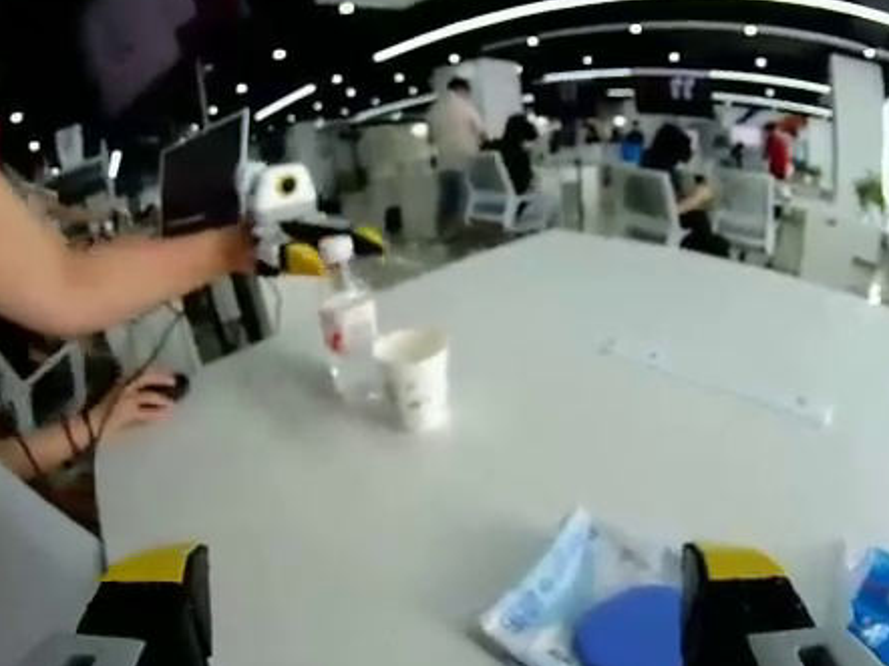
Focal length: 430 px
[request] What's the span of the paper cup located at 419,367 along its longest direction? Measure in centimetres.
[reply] Looks like 9.6 centimetres.
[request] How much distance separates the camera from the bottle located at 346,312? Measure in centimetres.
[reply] About 41.1 centimetres from the camera.
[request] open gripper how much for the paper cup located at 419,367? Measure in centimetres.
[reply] Something like 5.7 centimetres.
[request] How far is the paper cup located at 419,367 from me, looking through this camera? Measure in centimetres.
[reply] 37.1 centimetres.
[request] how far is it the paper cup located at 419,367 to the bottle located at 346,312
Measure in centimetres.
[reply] About 9.9 centimetres, straight-line.
